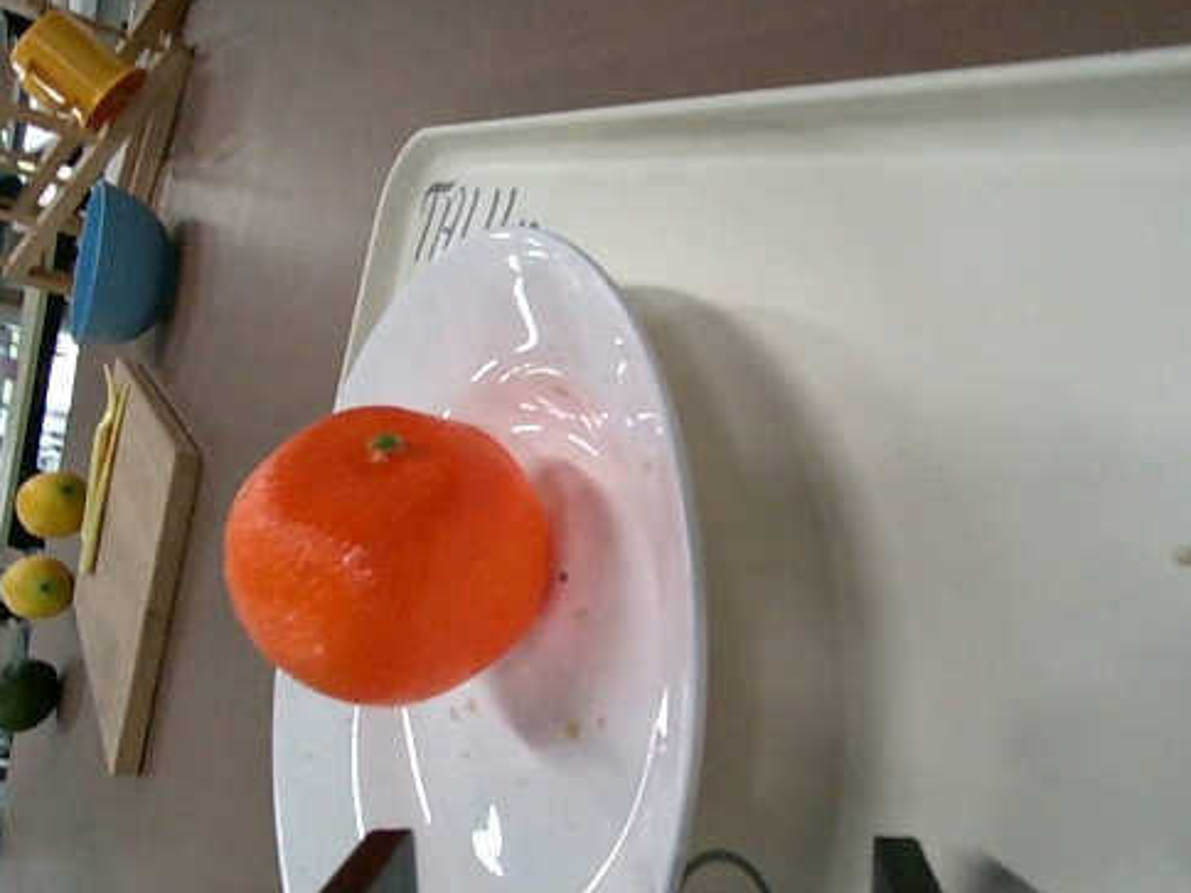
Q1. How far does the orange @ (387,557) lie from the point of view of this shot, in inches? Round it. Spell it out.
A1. Eight inches.

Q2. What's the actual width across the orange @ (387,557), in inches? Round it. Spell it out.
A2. Three inches.

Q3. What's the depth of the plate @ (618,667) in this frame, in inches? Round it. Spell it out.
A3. Nine inches.

